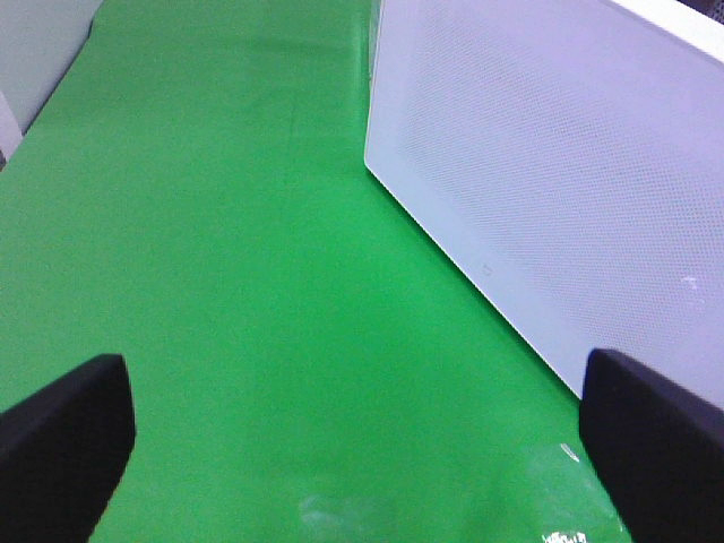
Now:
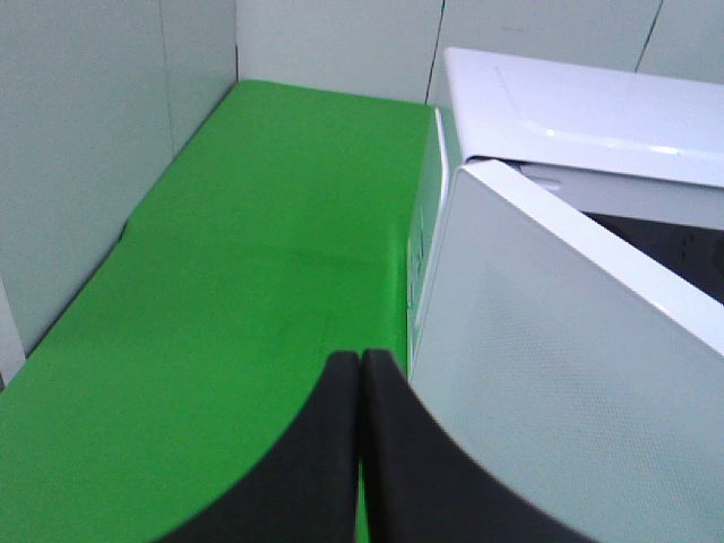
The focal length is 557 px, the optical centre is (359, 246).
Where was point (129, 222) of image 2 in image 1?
[94, 22]
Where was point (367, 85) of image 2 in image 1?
out of view
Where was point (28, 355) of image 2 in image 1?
[24, 134]
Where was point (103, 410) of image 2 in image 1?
[104, 170]
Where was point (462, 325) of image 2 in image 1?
[409, 48]
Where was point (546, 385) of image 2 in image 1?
[475, 75]
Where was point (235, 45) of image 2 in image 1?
out of view
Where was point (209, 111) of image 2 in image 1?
out of view
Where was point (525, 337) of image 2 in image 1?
[458, 38]
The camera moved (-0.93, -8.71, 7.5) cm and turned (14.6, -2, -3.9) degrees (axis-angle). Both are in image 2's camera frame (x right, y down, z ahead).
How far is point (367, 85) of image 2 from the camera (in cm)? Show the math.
Match in image 1: out of view, so can't triangulate
Estimated depth ≈ 103.9 cm
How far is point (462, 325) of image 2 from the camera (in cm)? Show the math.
Match in image 1: (409, 48)
Lens distortion: small
With the camera's turn undone = (409, 48) rotated by (-14.6, 2, 3.9) degrees = (434, 201)
Shift in y = 201 - 325 = -124 px
Pixels from centre = 201 - 246 = -45 px
Depth = (focal length × move down - pixels from centre × move ahead) / shift = (557 × (-8.71) - (-45) × 7.5) / (-124) = (-4851.47 - (-337.5)) / (-124) = -4513.97 / (-124) = 36.4 cm
